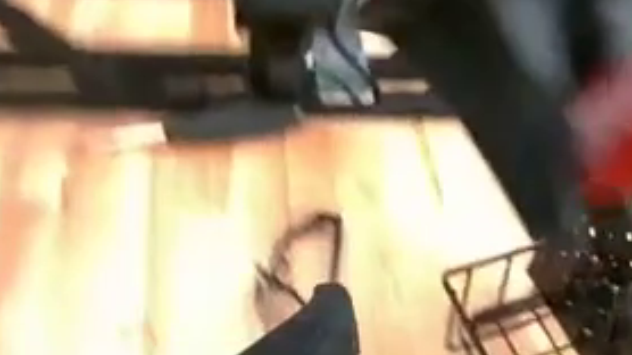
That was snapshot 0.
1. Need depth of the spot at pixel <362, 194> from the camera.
approx. 62.7 centimetres
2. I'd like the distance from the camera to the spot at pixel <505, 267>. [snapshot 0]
approx. 57.9 centimetres
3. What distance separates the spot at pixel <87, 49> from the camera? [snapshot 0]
approx. 64.8 centimetres
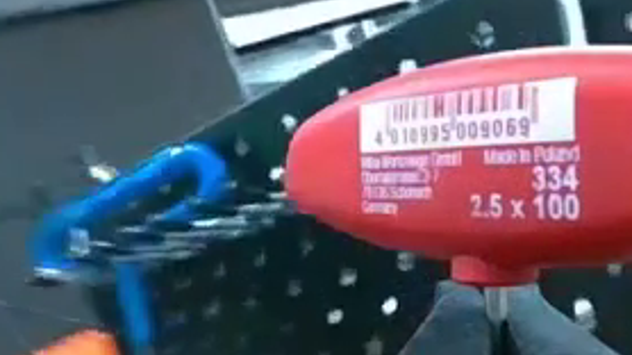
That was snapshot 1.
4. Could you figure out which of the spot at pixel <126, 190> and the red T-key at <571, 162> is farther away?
the spot at pixel <126, 190>
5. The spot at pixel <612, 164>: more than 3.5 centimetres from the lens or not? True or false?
true
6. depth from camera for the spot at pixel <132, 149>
approx. 334.6 centimetres
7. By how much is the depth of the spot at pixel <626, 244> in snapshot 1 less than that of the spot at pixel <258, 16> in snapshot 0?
54.4 centimetres
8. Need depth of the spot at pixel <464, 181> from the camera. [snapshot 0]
approx. 64.9 centimetres
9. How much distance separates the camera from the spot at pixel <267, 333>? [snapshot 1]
approx. 26.9 centimetres
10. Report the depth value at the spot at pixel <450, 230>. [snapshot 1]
approx. 9.0 centimetres
